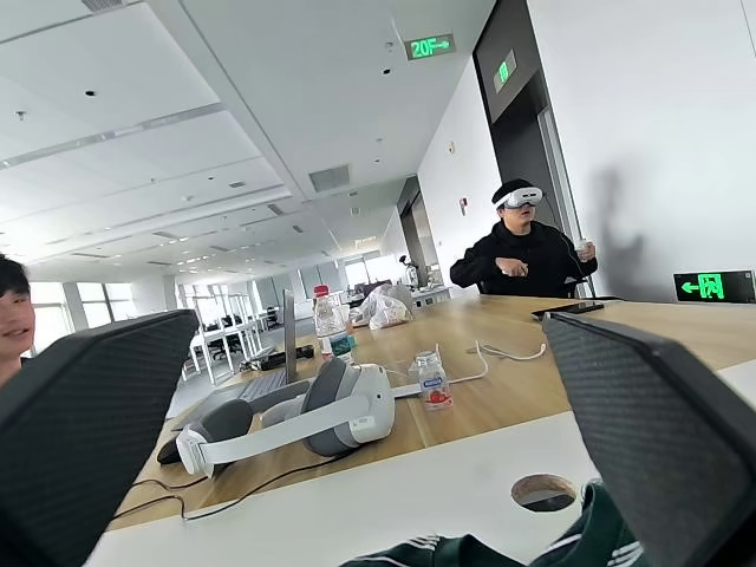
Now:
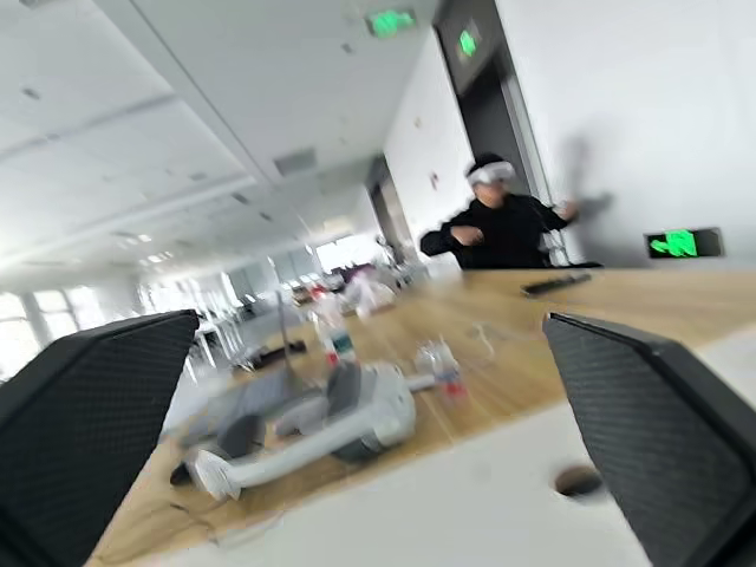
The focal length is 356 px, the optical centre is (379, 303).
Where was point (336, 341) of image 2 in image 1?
[333, 342]
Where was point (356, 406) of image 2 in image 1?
[333, 397]
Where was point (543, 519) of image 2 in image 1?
[493, 521]
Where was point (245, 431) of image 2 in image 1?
[229, 414]
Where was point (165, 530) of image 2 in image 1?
[141, 501]
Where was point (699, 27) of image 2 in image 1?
[737, 67]
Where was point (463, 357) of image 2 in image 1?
[458, 371]
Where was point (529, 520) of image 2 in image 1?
[479, 521]
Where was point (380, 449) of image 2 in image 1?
[355, 445]
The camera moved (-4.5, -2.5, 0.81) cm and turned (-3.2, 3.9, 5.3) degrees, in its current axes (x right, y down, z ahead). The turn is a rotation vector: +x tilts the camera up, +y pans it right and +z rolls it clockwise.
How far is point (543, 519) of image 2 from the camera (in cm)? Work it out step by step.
Match in image 1: (493, 521)
Lens distortion: small
With the camera's turn undone = (493, 521) rotated by (3.2, -3.9, -5.3) degrees = (481, 481)
Disparity in x = 481 - 543 = -62 px
Pixels from centre = 481 - 379 = 102 px
Depth = (focal length * move right - pixels from centre * move ahead) / disparity = (356 * (-4.5) - 102 * 0.81) / (-62) = (-1602 - 82.62) / (-62) = -1684.62 / (-62) = 27.2 cm
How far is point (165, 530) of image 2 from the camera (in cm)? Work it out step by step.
Match in image 1: (141, 501)
Lens distortion: small
With the camera's turn undone = (141, 501) rotated by (3.2, -3.9, -5.3) degrees = (132, 507)
Disparity in x = 132 - 165 = -33 px
Pixels from centre = 132 - 379 = -247 px
Depth = (focal length * move right - pixels from centre * move ahead) / disparity = (356 * (-4.5) - (-247) * 0.81) / (-33) = (-1602 - (-200.07)) / (-33) = -1401.93 / (-33) = 42.5 cm
